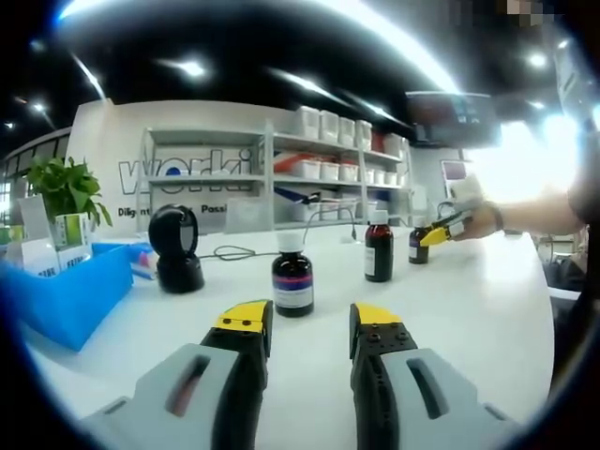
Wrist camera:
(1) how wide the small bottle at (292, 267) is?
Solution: 43 mm.
